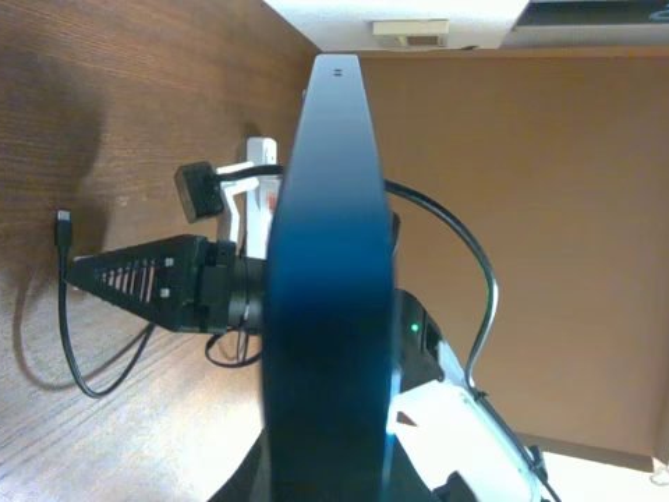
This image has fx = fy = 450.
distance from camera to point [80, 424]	0.357 metres
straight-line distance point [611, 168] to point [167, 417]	0.888 metres
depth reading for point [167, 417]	0.482 metres
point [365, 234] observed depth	0.061 metres
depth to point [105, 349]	0.379 metres
